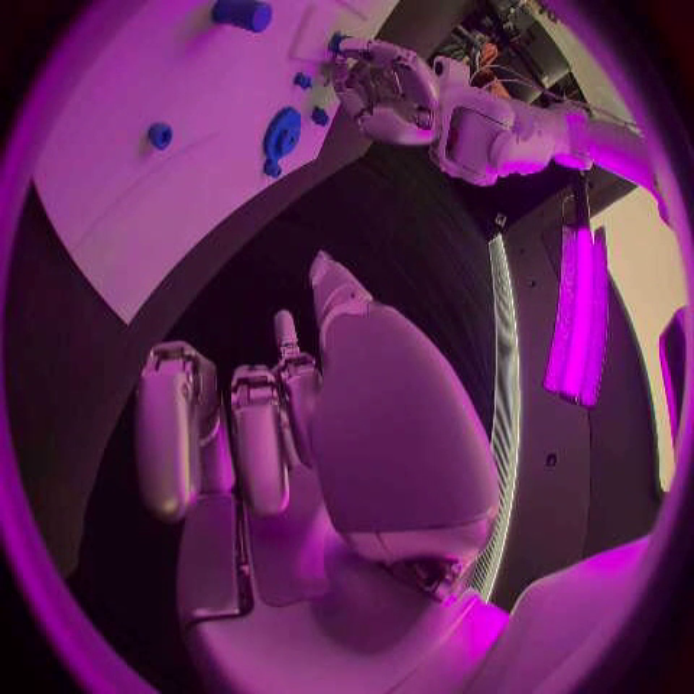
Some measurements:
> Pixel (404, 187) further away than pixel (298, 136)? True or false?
True.
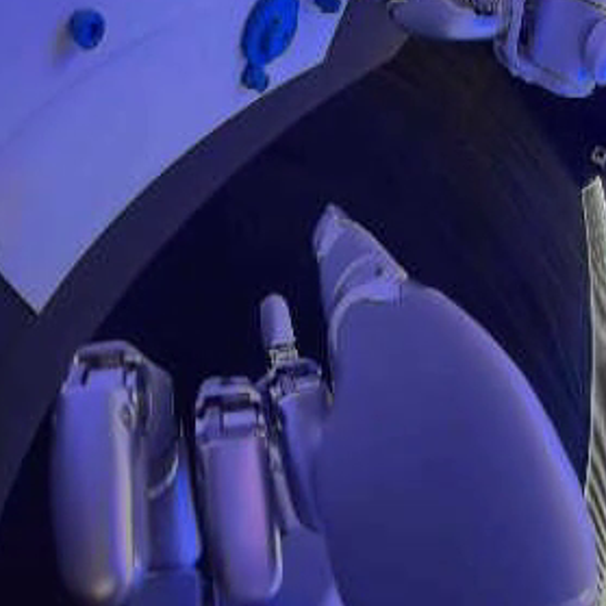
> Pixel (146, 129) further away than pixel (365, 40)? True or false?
False.
